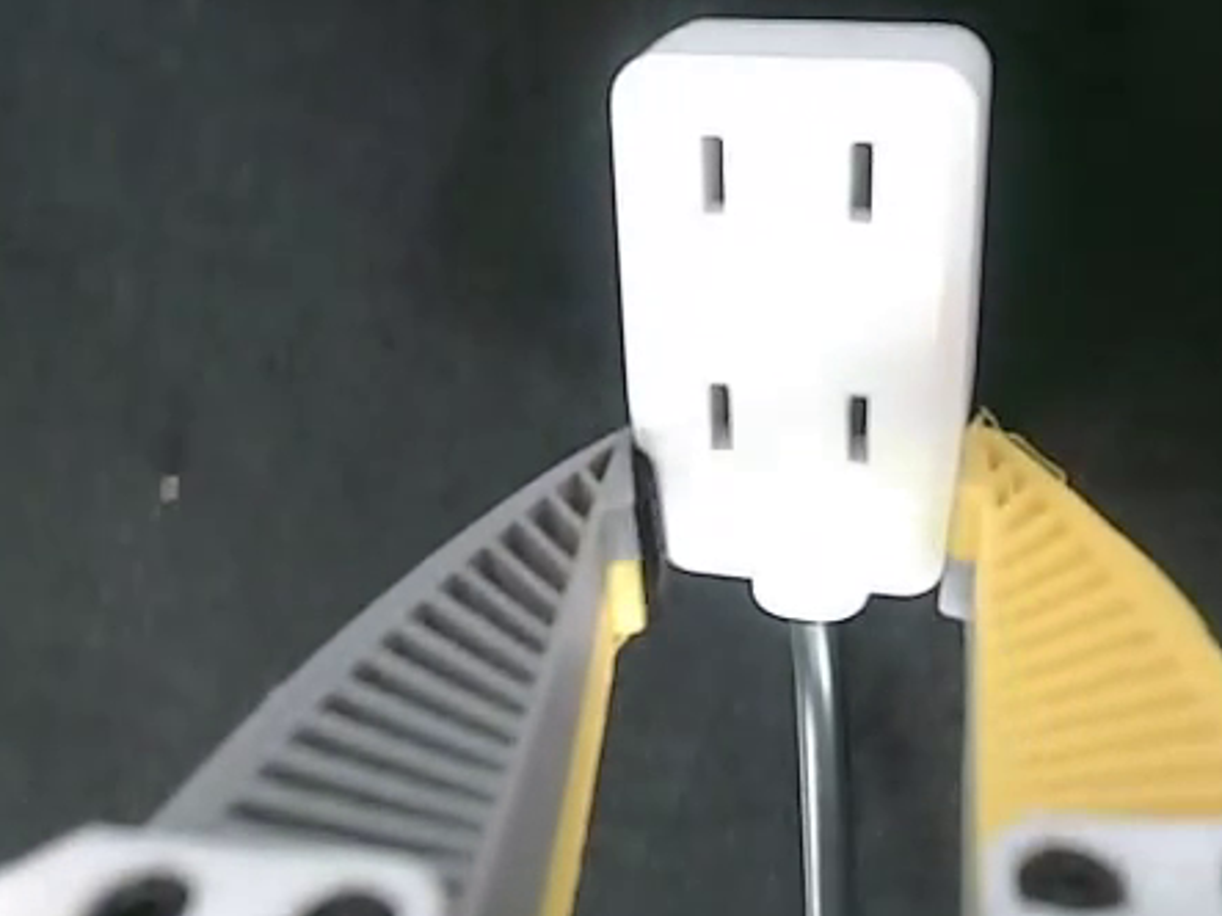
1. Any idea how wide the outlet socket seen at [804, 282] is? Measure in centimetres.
3.0 centimeters
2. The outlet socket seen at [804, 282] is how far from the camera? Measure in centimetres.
10.2 centimeters
